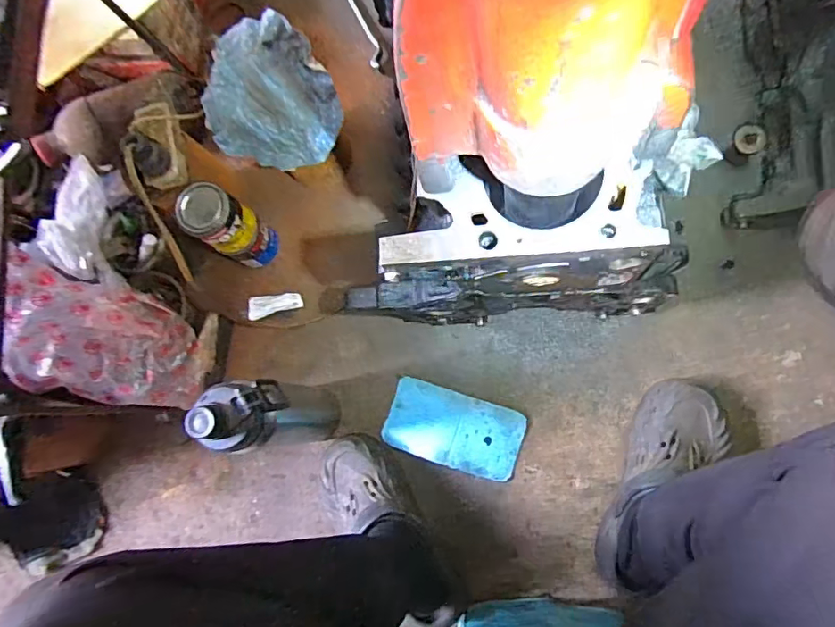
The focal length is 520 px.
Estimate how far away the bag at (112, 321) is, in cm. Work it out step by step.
Edge pixels: (3, 317), (197, 349)
Actual size ~ 26.2 cm
Size in pixels = sqrt((197 - 3)**2 + (349 - 317)**2) = 197 px
Depth = focal length * actual size / size in pixels = 520 * 26.2 / 197 = 69.2 cm
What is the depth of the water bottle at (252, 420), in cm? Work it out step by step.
Edge pixels: (182, 424), (338, 401)
Actual size ~ 19.2 cm
Size in pixels = sqrt((338 - 182)**2 + (424 - 401)**2) = 158 px
Depth = focal length * actual size / size in pixels = 520 * 19.2 / 158 = 63.2 cm
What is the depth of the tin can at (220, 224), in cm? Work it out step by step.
Edge pixels: (179, 193), (275, 258)
Actual size ~ 16.0 cm
Size in pixels = sqrt((275 - 179)**2 + (258 - 193)**2) = 116 px
Depth = focal length * actual size / size in pixels = 520 * 16.0 / 116 = 71.7 cm
